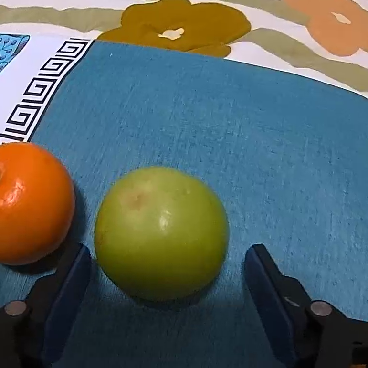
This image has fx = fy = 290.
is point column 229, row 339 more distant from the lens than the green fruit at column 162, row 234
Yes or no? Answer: Yes.
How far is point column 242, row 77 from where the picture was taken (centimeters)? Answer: 18.7 centimeters.
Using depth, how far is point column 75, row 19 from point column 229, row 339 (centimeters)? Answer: 63.3 centimeters.
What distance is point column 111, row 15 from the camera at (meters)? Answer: 0.520 meters.
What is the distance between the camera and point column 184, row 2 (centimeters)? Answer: 51.9 centimeters.
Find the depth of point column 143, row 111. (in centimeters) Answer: 17.0 centimeters.
